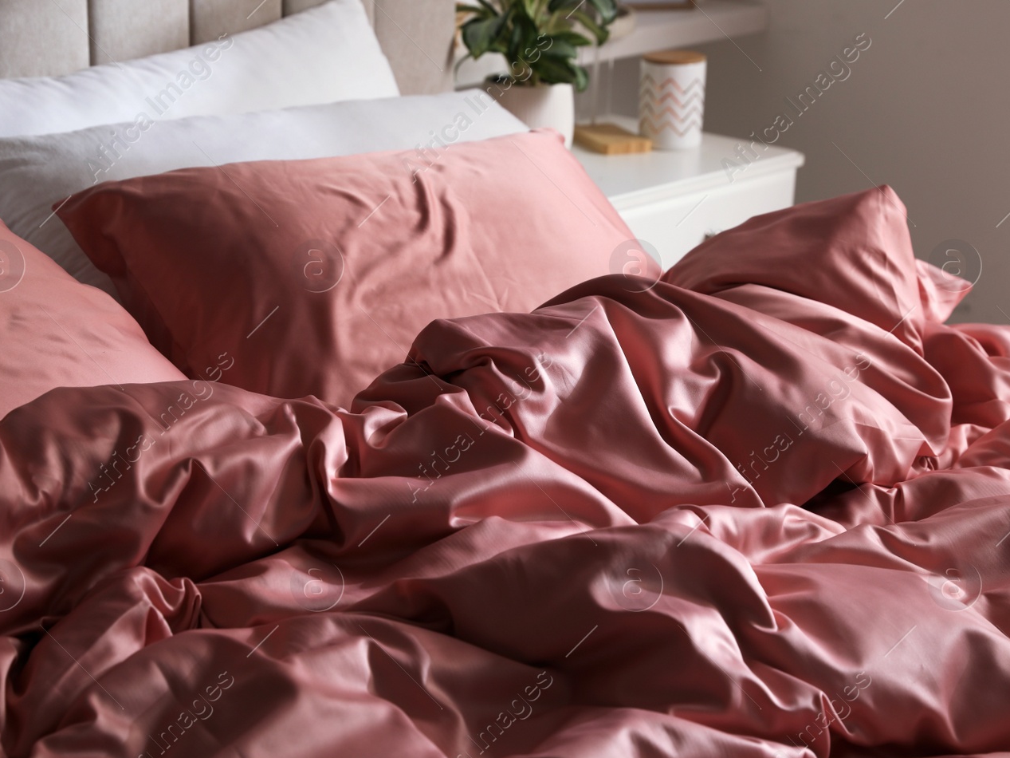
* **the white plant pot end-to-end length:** 0.5 feet
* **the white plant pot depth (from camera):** 8.6 feet
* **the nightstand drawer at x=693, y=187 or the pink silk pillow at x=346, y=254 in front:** the pink silk pillow
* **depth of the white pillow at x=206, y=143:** 6.8 feet
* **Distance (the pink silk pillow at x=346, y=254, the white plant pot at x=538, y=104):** 2.5 feet
